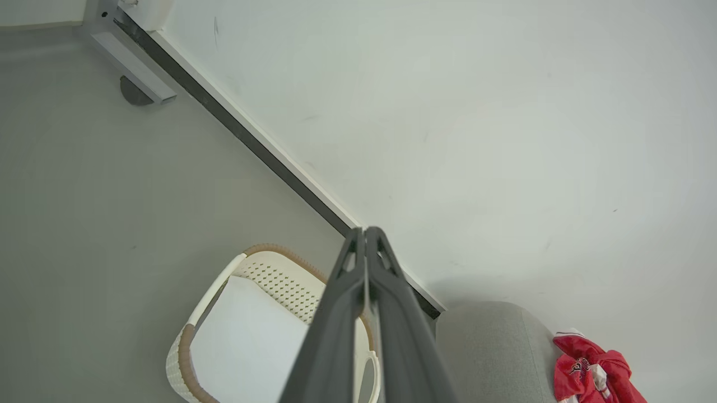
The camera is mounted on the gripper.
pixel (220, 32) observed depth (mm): 576
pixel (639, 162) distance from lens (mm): 536
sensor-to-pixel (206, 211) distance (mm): 555
